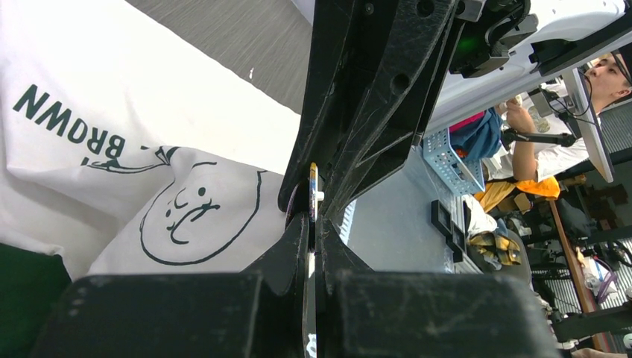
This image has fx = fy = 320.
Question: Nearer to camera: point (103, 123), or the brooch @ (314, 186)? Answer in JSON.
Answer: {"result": "brooch @ (314, 186)"}

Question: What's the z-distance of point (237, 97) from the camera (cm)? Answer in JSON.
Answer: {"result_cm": 47.9}

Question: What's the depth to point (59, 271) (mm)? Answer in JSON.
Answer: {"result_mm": 252}

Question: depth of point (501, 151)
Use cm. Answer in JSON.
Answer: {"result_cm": 137.1}

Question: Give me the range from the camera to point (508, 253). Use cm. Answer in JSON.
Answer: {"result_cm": 135.3}

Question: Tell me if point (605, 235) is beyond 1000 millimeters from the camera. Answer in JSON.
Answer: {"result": true}

